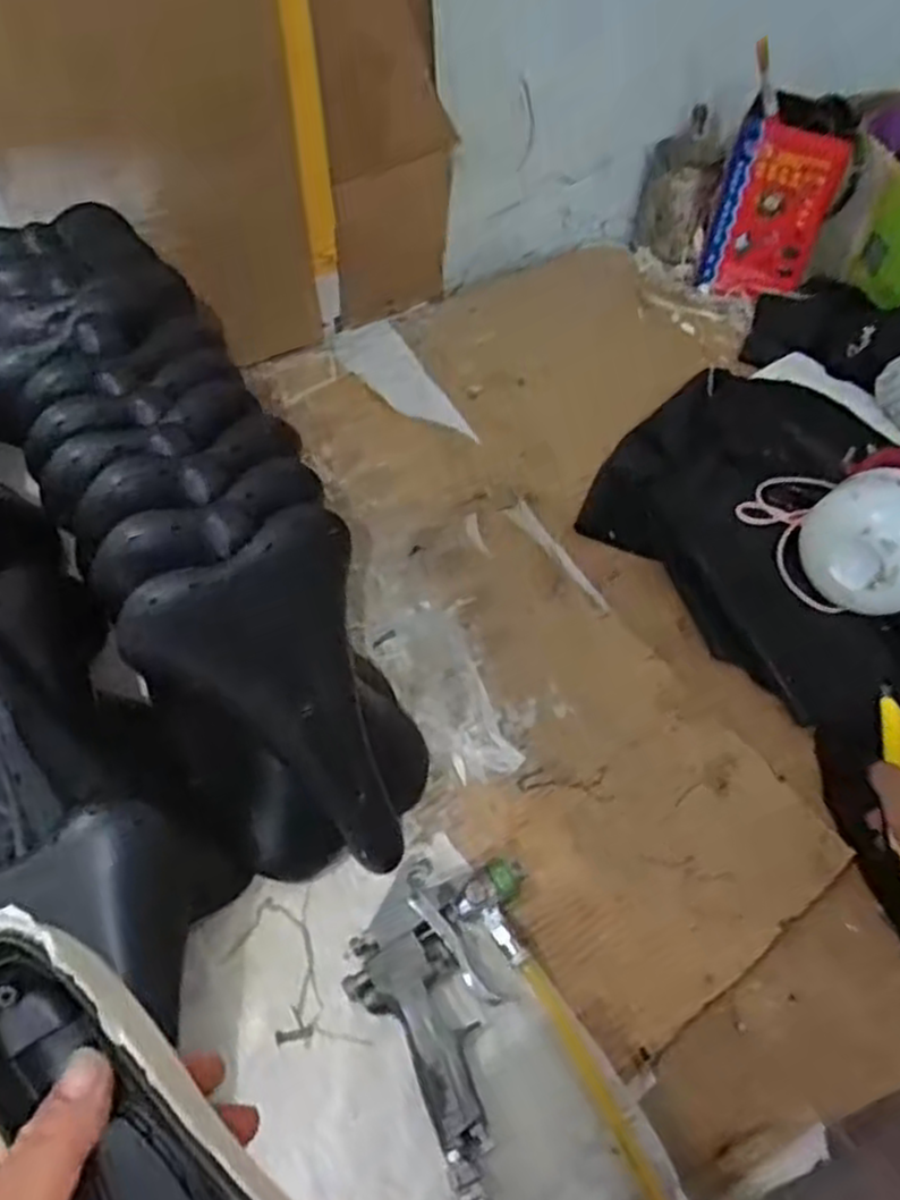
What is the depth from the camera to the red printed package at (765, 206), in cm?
95.5
